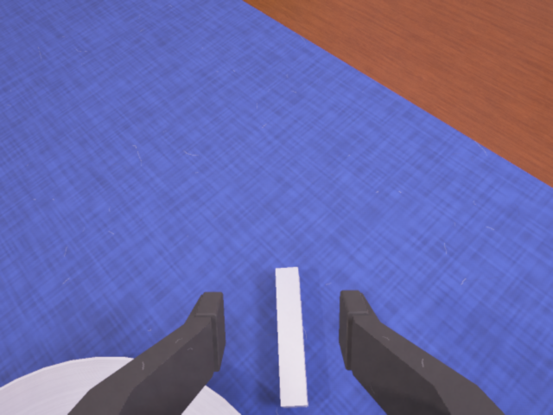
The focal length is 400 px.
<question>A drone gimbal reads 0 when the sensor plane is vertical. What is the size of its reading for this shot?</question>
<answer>60 deg</answer>
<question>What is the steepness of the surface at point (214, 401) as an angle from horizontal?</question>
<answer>47 deg</answer>
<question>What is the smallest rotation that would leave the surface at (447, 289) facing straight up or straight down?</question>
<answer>0 deg</answer>
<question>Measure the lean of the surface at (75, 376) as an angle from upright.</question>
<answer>49 deg</answer>
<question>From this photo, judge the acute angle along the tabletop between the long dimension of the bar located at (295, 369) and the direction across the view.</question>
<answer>88 deg</answer>
